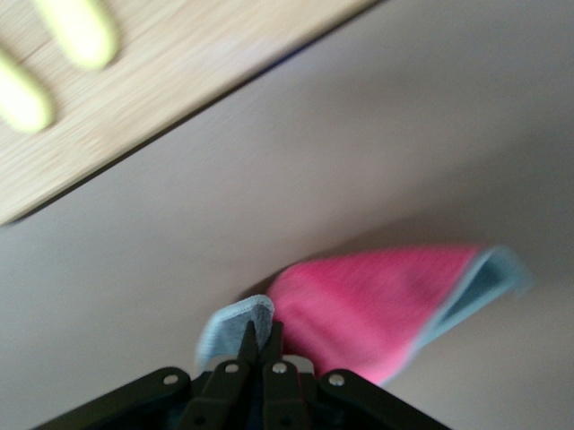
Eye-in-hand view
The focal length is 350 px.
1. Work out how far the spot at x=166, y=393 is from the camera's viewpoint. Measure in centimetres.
Somewhere near 10.3 cm.
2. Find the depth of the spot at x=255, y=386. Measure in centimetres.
The camera is 12.0 cm from the spot at x=255, y=386.
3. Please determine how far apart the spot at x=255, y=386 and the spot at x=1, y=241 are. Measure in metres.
Estimated: 0.191 m.
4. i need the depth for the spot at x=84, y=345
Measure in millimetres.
231 mm from the camera.
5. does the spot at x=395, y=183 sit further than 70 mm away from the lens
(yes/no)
yes
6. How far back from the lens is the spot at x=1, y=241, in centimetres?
Roughly 20.9 cm.
